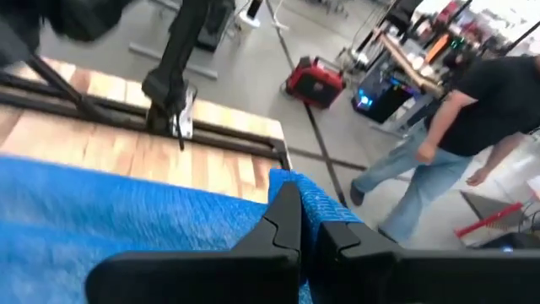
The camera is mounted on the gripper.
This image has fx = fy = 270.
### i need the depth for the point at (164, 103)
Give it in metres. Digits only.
0.60

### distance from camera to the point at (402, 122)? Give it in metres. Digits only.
3.38

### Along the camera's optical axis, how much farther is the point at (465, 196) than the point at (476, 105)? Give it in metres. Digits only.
1.90

